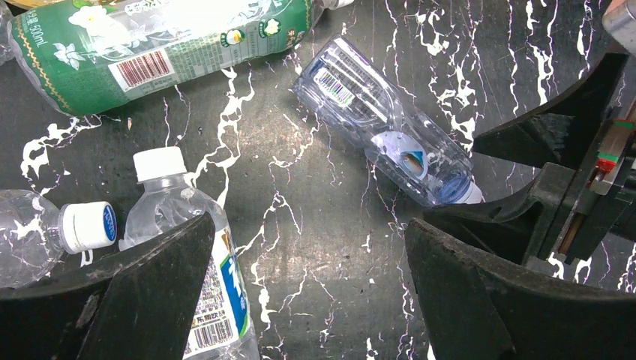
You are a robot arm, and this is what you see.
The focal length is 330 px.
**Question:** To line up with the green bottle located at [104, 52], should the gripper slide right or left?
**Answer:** left

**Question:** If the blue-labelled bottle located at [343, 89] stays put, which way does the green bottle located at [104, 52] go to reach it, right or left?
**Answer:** right

